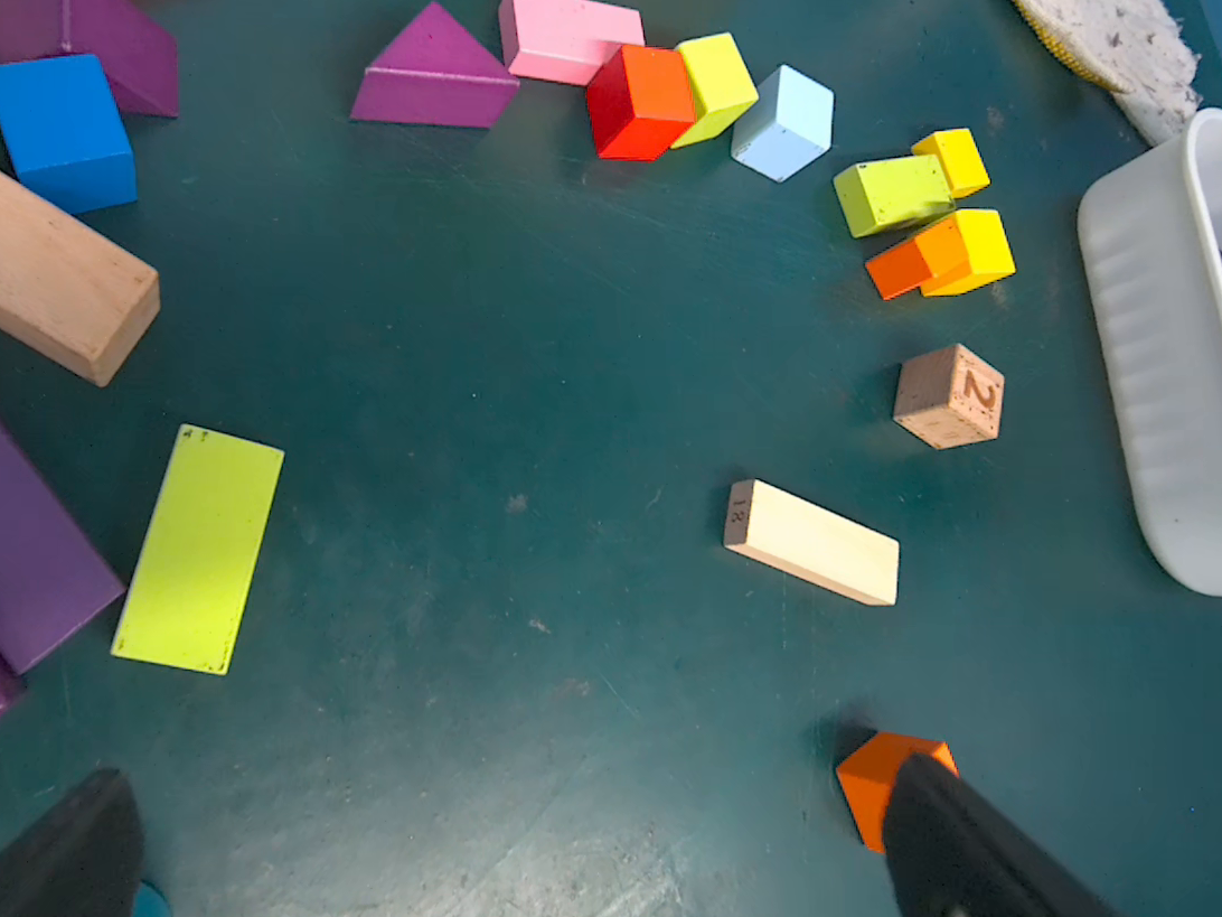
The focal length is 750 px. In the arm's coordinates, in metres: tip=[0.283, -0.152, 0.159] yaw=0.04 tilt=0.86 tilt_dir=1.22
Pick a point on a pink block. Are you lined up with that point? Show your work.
Pink block: at (571, 33)
Spot straight below the gripper: (309, 685)
Gap right in the image: about 0.082 m
Gap up in the image: about 0.225 m
Image right, in the arm's axes = (cos(yaw), sin(yaw)) = (cos(0.04), sin(0.04)) = (0.999, 0.040)
Image up, in the arm's axes = (-sin(yaw), cos(yaw)) = (-0.040, 0.999)
Move = gap right * image right + gap up * image up = 0.082 * (0.999, 0.040) + 0.225 * (-0.040, 0.999) = (0.073, 0.228) m
Goal = tip + move = (0.283, -0.152) + (0.073, 0.228) = (0.356, 0.076) m
Distance to move = sqrt(0.073^2 + 0.228^2) = 0.239 m
Lined up (within 0.02 m)? 0.239 >= 0.02, so no
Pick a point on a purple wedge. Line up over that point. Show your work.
Purple wedge: at (435, 73)
Spot straight below the gripper: (309, 685)
Gap right in the image: about 0.023 m
Gap up in the image: about 0.183 m
Image right, in the arm's axes = (cos(yaw), sin(yaw)) = (cos(0.04), sin(0.04)) = (0.999, 0.040)
Image up, in the arm's axes = (-sin(yaw), cos(yaw)) = (-0.040, 0.999)
Move = gap right * image right + gap up * image up = 0.023 * (0.999, 0.040) + 0.183 * (-0.040, 0.999) = (0.016, 0.184) m
Goal = tip + move = (0.283, -0.152) + (0.016, 0.184) = (0.299, 0.032) m
Distance to move = sqrt(0.016^2 + 0.184^2) = 0.185 m
Already lined up (within 0.02 m)? 0.185 >= 0.02, so no
